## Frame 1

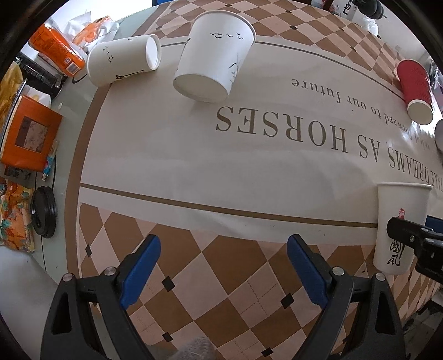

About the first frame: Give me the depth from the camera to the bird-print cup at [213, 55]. about 5.3 inches
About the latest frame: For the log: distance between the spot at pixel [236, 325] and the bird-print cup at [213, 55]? about 12.0 inches
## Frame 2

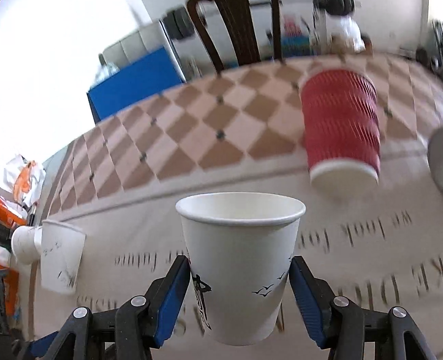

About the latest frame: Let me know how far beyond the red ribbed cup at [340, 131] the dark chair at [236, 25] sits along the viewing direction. about 26.7 inches
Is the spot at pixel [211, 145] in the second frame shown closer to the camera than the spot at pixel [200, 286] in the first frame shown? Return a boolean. false
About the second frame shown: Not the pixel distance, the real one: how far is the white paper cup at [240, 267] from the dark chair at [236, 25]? about 43.0 inches
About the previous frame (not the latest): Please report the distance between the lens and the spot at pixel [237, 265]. about 6.5 inches
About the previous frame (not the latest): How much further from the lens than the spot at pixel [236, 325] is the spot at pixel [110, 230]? about 1.1 inches
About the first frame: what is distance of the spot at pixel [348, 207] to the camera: about 6.3 inches
